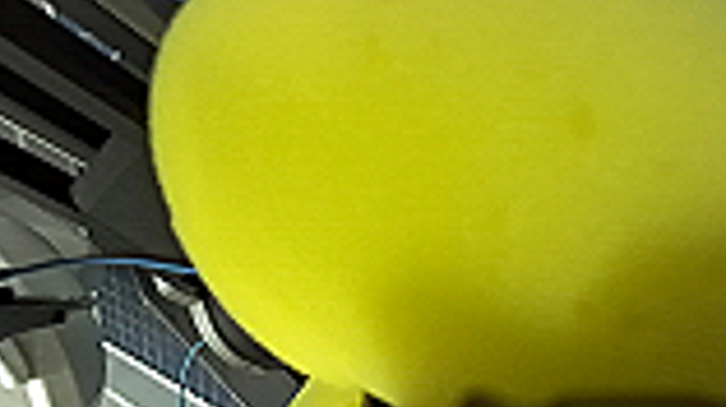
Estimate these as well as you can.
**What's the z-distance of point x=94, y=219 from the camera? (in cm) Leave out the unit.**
23.9

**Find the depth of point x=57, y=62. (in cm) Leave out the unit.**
16.7

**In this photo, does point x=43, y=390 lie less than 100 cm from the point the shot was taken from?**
Yes

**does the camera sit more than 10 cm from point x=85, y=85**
Yes

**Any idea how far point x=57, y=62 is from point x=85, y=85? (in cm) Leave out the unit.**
1.3

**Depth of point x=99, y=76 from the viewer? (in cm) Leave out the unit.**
17.6

